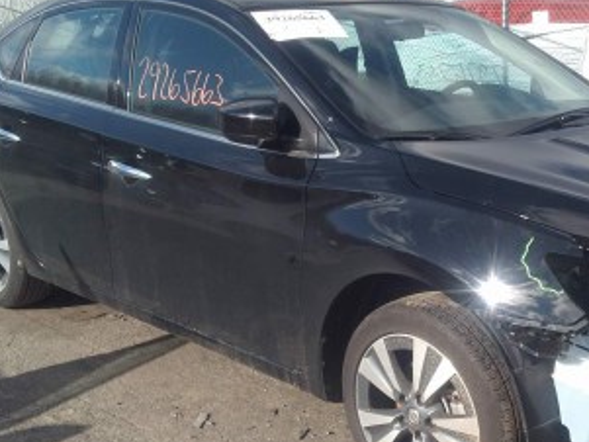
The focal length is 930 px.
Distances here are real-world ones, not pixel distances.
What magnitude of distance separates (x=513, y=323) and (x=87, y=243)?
236 cm

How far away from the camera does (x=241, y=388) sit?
4.24m

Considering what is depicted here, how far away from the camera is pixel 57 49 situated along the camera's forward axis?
471cm

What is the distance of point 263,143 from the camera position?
3.47 m

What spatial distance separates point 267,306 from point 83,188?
49.0 inches

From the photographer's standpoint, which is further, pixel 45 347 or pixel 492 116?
pixel 45 347

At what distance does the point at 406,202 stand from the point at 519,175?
15.1 inches

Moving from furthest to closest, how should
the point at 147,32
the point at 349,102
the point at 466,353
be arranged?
1. the point at 147,32
2. the point at 349,102
3. the point at 466,353

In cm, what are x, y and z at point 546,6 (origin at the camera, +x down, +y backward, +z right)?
(-318, -1350, 374)

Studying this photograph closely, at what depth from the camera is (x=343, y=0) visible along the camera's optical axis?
4.13 m

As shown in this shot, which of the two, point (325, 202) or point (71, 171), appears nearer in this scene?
point (325, 202)

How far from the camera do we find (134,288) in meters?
4.24

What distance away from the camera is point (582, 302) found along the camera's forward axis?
8.73ft

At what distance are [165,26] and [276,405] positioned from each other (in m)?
1.70

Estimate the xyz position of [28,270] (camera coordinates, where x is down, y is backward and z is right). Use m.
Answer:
(0.26, -5.01, -1.37)

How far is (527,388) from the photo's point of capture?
8.94ft

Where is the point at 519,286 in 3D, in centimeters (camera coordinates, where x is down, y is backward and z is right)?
(20, -271, 67)

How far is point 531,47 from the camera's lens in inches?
178

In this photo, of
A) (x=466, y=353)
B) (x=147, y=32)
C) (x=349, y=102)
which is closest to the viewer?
(x=466, y=353)

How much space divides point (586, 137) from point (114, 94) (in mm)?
2060

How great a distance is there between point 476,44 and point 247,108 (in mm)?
1386

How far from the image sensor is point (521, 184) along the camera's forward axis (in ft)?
9.52

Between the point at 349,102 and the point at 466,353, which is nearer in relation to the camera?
the point at 466,353
